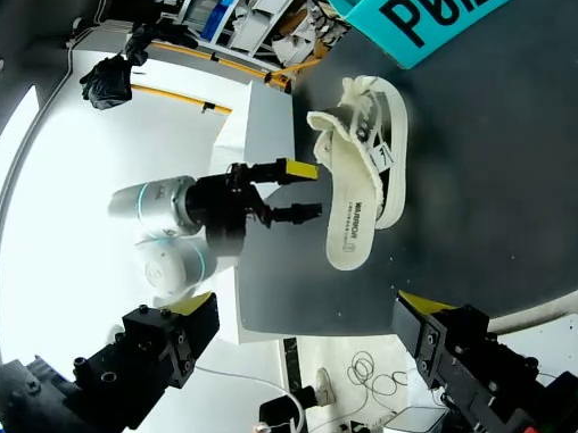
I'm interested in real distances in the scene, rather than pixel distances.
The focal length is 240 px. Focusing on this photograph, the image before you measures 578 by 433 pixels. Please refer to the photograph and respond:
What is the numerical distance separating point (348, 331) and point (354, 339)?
1073 mm

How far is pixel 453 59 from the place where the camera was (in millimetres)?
243

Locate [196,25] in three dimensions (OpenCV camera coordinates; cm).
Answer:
(-105.1, -203.1, 182.8)

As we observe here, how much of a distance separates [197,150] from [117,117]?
78.6 cm

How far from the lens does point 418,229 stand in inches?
11.50

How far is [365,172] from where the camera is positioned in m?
0.322

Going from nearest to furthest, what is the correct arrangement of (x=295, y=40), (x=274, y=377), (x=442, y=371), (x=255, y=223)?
(x=442, y=371) → (x=255, y=223) → (x=274, y=377) → (x=295, y=40)

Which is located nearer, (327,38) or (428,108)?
(428,108)

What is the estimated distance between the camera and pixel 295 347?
173.0 cm

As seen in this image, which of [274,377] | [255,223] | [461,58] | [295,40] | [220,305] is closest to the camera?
[461,58]

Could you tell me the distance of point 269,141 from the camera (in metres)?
0.579

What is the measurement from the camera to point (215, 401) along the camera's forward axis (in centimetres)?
131.7

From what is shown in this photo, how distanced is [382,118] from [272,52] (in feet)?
8.640

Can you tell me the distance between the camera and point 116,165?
1.416m

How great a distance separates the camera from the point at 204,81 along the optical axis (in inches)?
74.96

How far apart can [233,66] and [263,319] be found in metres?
2.103

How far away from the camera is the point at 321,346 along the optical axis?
4.919ft

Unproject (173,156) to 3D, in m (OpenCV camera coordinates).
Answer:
(-0.898, -0.458, 1.666)

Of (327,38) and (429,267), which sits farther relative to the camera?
(327,38)

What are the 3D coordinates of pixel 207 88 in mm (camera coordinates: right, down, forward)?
(-777, -1183, 1918)

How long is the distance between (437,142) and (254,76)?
234.7 centimetres

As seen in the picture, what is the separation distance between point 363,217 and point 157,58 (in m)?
2.379

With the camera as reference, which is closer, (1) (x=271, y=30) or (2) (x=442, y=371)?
(2) (x=442, y=371)
